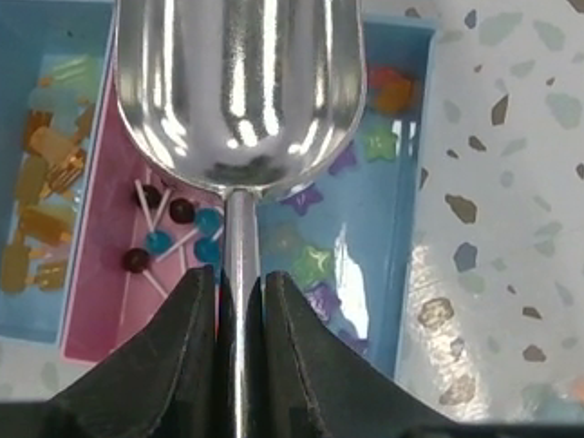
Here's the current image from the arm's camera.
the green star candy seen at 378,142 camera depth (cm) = 38.0
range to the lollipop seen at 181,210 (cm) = 37.7
